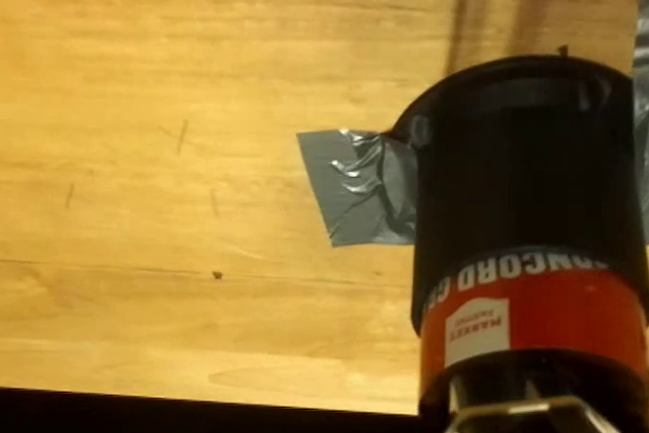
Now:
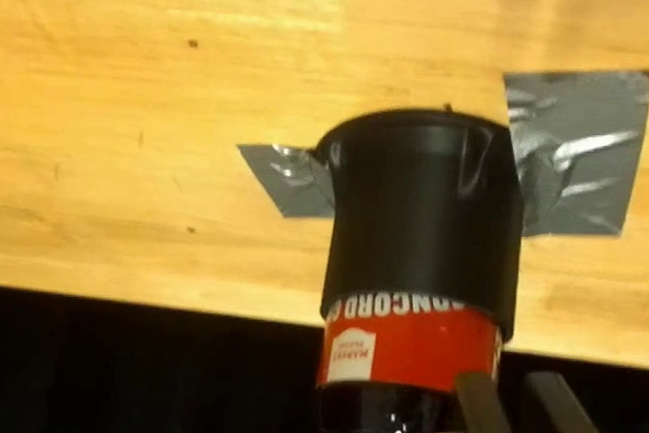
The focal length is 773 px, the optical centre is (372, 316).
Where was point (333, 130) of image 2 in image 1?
[419, 98]
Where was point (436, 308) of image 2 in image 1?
[578, 265]
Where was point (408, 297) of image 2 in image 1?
[541, 255]
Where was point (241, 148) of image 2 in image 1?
[302, 138]
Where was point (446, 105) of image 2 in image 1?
[561, 50]
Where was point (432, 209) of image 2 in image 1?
[554, 165]
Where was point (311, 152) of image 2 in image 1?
[387, 134]
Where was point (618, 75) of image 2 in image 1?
out of view
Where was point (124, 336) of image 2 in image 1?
out of view
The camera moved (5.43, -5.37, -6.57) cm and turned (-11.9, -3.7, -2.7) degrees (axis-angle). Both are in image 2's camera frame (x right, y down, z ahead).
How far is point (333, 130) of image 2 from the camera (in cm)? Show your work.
Same point in image 1: (419, 98)
Lens distortion: small
Corrected for the turn = (419, 98) rotated by (11.9, 3.7, 2.7) degrees = (491, -87)
Shift in y = -87 - 130 = -217 px
Pixels from centre = -87 - 316 = -403 px
Depth = (focal length × move down - pixels from centre × move ahead) / shift = (773 × (-5.37) - (-403) × (-6.57)) / (-217) = (-4151.01 - 2647.71) / (-217) = -6798.72 / (-217) = 31.3 cm
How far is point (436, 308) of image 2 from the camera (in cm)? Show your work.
Same point in image 1: (578, 265)
Lens distortion: small
Corrected for the turn = (578, 265) rotated by (11.9, 3.7, 2.7) degrees = (647, 108)
Shift in x = 647 - 436 = 211 px
Pixels from centre = 647 - 372 = 275 px
Depth = (focal length × move right - pixels from centre × move ahead) / shift = (773 × 5.43 - 275 × (-6.57)) / 211 = (4197.39 - (-1806.75)) / 211 = 6004.14 / 211 = 28.5 cm
